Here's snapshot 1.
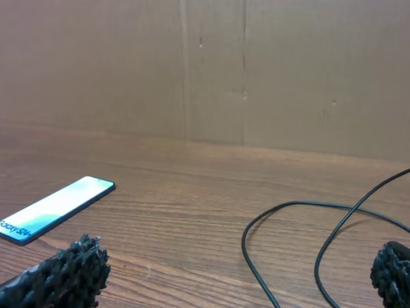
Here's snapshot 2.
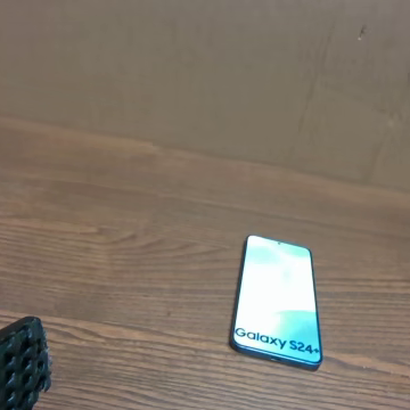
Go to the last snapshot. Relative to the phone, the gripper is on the left.
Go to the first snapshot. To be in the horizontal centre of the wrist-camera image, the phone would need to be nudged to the right.
